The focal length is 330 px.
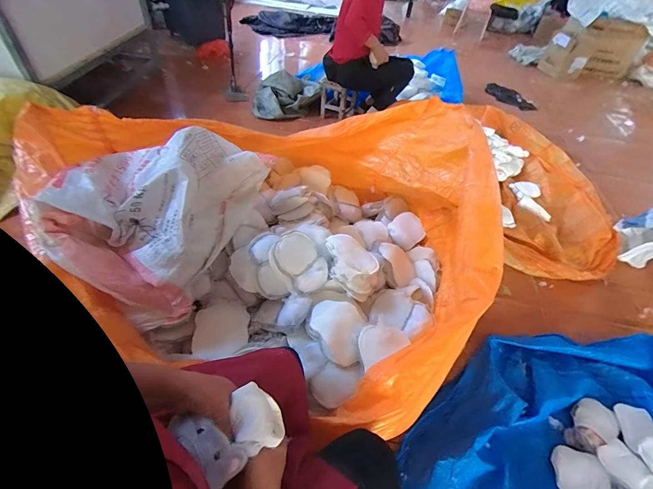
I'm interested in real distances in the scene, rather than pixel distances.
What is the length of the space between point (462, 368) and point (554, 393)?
0.863 ft

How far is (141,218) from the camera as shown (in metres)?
0.82

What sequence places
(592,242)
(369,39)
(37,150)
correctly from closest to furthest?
(37,150)
(592,242)
(369,39)

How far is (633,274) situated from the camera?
4.765ft

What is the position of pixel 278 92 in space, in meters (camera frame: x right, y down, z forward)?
(-0.293, -0.939, 2.027)

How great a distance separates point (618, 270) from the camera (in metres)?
1.46

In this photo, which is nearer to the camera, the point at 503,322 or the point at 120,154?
the point at 120,154

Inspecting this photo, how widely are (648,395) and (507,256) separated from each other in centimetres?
61.6

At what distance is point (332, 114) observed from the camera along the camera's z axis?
2.18m

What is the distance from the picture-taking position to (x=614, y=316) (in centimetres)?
128.5

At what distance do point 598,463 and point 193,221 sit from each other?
1.24 metres

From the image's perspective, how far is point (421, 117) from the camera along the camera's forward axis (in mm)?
1232

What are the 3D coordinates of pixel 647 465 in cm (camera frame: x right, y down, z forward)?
(85.2, 58.7, 87.2)

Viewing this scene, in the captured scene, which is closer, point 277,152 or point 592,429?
point 592,429

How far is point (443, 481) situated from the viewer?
82.1cm

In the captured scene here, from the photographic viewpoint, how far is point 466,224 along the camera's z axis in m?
0.89

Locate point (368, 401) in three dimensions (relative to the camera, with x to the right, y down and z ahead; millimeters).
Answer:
(90, 340, 708)

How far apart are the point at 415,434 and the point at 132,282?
850 millimetres

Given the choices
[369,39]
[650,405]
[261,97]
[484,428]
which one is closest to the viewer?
[484,428]

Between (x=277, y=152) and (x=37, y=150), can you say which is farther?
(x=277, y=152)

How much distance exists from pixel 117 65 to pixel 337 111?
1424 millimetres

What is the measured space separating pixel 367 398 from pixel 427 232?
2.557 ft

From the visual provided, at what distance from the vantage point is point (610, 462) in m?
0.87
